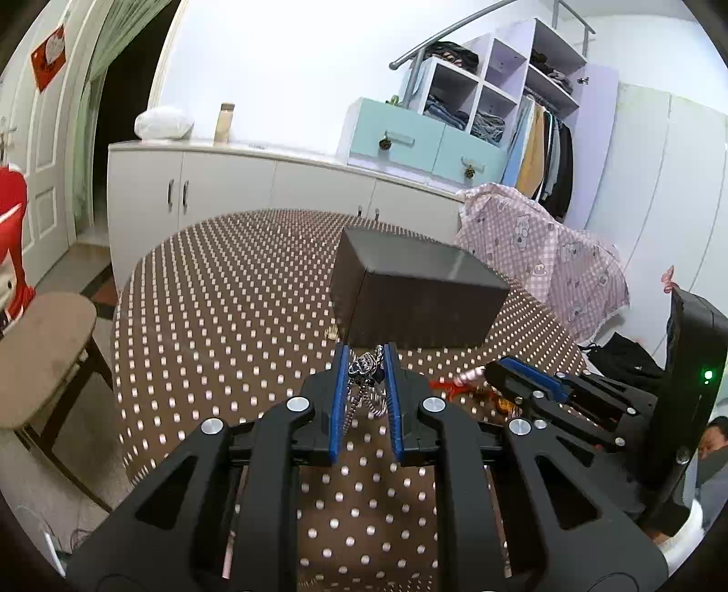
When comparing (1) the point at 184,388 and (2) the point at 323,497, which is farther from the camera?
(1) the point at 184,388

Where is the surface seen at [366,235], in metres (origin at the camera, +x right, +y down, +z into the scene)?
(0.001, -0.040, 0.246)

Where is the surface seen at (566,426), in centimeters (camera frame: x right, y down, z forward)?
(9.9, 7.2, 9.8)

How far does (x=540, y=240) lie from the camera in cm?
79.3

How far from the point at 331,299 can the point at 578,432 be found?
0.23m

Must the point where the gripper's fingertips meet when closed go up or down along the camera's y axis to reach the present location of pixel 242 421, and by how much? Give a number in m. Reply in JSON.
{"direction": "down", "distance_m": 0.040}

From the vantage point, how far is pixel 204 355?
0.16 meters

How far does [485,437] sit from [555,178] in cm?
154.3

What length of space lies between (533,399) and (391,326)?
114mm

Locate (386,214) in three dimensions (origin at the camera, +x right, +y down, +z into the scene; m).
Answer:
(0.083, -0.261, 1.079)

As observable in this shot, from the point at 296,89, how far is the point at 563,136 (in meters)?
1.41

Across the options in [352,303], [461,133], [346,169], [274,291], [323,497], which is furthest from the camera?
[461,133]

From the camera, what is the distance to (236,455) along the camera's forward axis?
0.198 feet

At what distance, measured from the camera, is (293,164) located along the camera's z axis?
0.92 metres

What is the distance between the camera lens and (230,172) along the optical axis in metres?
0.88

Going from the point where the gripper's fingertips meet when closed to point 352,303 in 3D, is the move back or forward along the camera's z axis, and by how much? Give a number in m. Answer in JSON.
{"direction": "forward", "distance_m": 0.065}

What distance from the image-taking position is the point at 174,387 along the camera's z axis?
0.418 feet

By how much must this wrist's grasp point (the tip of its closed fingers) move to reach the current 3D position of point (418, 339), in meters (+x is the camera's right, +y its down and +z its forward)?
(0.043, 0.012, 0.091)

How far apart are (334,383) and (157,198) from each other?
3.762 feet

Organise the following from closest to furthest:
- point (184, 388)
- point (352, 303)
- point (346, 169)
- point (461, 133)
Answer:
point (184, 388) → point (352, 303) → point (346, 169) → point (461, 133)

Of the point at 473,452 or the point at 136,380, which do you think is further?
the point at 136,380

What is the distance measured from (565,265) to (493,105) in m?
0.94

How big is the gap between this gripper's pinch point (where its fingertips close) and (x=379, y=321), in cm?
7.2

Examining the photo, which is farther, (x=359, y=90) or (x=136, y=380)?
(x=359, y=90)

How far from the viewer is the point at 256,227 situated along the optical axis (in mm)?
377

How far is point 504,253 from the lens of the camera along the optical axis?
0.96 m

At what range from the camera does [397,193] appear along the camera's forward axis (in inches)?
41.14
